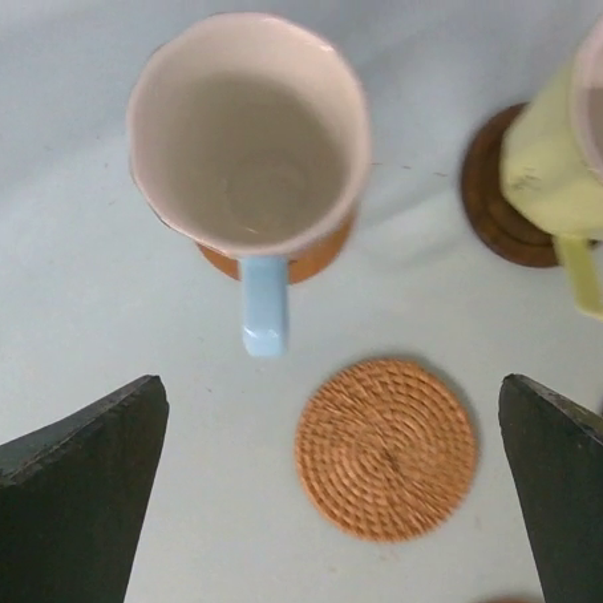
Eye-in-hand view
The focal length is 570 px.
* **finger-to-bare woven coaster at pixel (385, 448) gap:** 17.0 cm
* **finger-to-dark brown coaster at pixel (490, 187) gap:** 19.9 cm
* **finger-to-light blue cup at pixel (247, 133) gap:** 16.6 cm
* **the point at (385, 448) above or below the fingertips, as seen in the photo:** below
